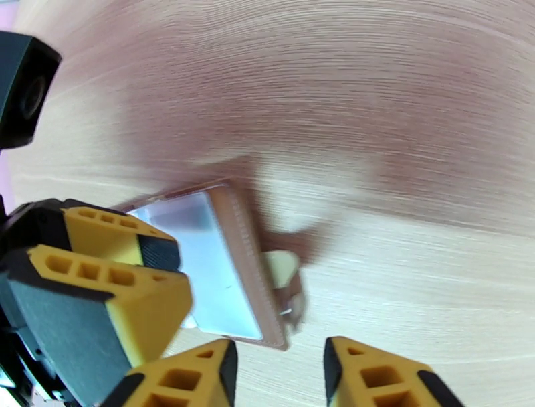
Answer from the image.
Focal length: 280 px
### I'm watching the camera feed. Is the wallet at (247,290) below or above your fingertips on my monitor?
above

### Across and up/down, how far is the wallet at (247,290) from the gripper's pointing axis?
left by 1.8 centimeters, down by 2.2 centimeters

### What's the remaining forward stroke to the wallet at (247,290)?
about 5.5 centimeters

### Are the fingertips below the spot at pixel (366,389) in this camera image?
no

